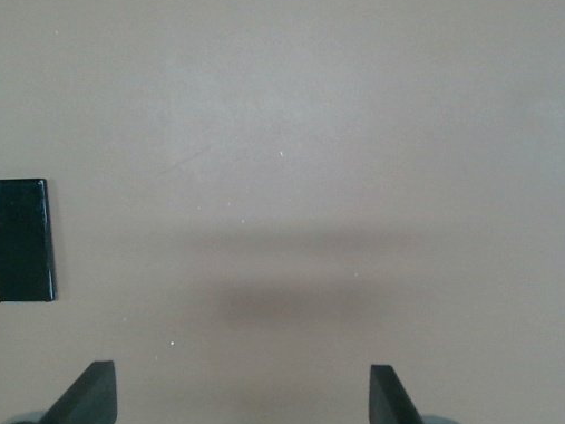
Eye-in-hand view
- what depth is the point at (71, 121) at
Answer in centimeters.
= 52.6
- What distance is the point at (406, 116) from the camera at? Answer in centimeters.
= 53.5
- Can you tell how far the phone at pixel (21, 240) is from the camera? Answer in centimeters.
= 53.5
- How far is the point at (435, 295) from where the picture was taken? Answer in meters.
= 0.560
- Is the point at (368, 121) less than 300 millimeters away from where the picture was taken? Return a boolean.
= false
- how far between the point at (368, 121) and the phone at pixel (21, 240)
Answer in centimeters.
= 45.9
